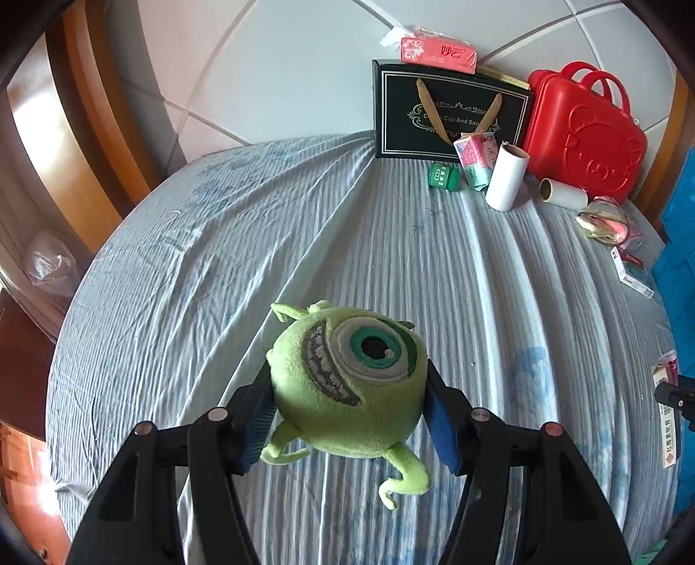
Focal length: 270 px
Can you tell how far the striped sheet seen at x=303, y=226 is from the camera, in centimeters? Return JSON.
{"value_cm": 34.7}
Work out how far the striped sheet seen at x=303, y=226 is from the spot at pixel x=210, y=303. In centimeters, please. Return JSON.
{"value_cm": 15.7}
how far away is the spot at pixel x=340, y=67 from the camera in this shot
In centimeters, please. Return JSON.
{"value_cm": 38.9}
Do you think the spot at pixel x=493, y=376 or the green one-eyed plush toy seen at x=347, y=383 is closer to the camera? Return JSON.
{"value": "green one-eyed plush toy seen at x=347, y=383"}
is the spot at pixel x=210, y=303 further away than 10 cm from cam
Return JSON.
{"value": true}
